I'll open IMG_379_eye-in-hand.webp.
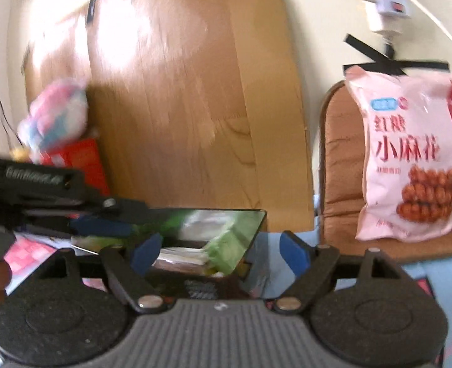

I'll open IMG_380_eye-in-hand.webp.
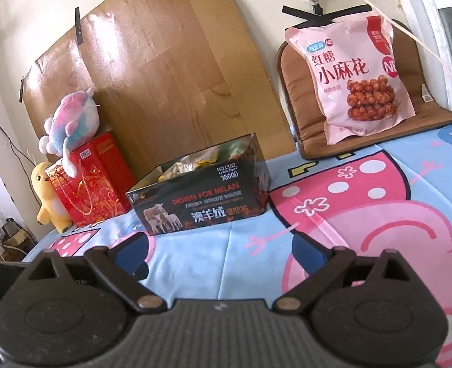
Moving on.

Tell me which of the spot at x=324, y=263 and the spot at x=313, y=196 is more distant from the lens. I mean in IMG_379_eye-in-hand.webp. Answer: the spot at x=313, y=196
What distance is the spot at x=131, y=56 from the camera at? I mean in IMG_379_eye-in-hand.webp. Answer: 369 millimeters
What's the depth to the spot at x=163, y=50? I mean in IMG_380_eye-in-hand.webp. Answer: 446 millimeters
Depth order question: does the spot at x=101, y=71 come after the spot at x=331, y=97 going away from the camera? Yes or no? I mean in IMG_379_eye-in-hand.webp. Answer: yes
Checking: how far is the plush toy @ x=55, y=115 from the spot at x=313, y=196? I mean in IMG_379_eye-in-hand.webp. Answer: 490 millimeters
